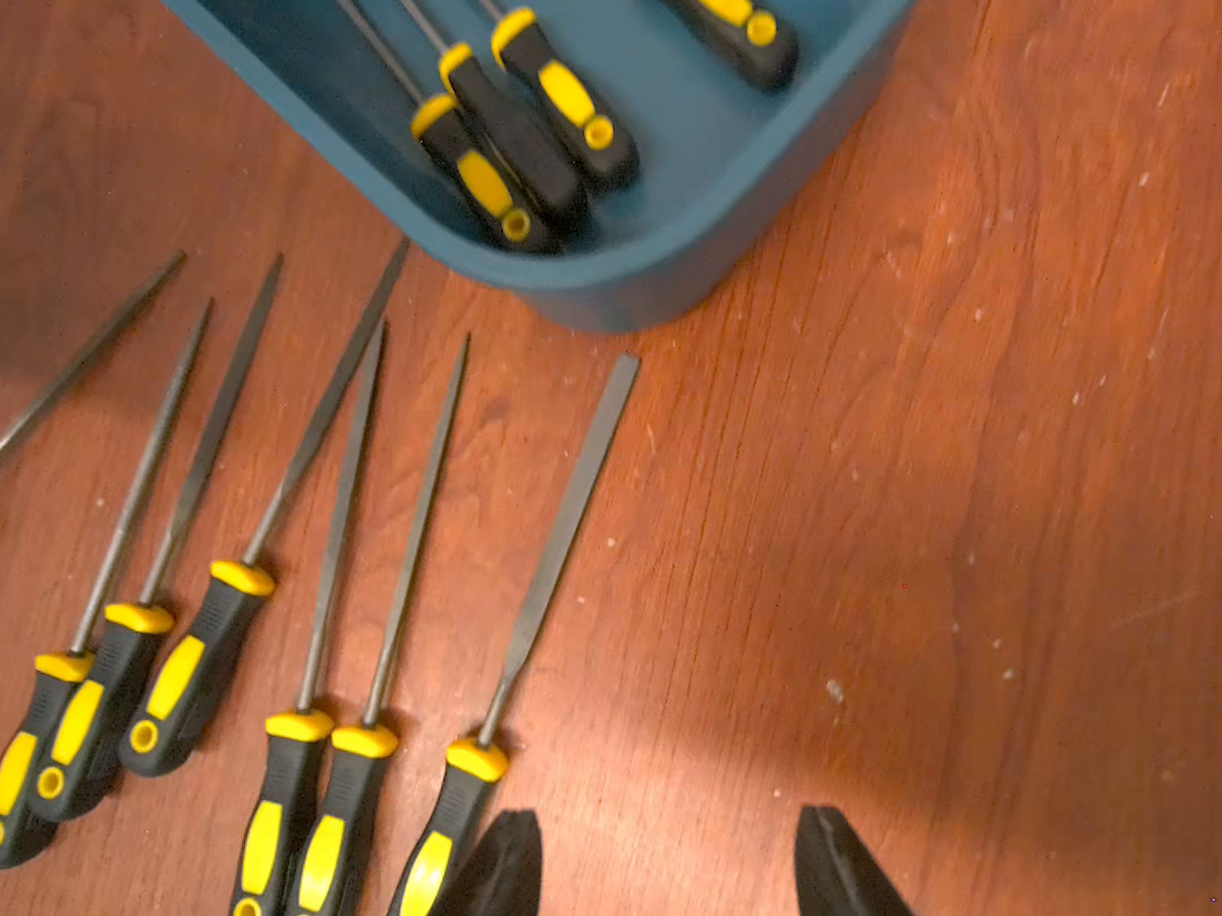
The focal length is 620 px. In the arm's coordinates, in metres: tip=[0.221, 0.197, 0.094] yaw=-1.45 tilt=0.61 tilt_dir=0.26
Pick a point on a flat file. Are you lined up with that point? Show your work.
Flat file: pixel (569, 525)
Where the gripper would land if it went straight down: (713, 730)
Gap right in the picture ≈ -0.045 m
Gap up in the picture ≈ 0.056 m
Picture right, in the arm's axes = (cos(yaw), sin(yaw)) = (cos(-1.45), sin(-1.45)) = (0.121, -0.993)
Picture up, in the arm's axes = (-sin(yaw), cos(yaw)) = (0.993, 0.121)
Move = gap right × picture right + gap up × picture up = -0.045 × (0.121, -0.993) + 0.056 × (0.993, 0.121) = (0.050, 0.051) m
Target = tip + move = (0.221, 0.197) + (0.050, 0.051) = (0.271, 0.248) m
Distance to move = √(0.050² + 0.051²) = 0.071 m
Lined up (within 0.02 m)? 0.071 ≥ 0.02, so no
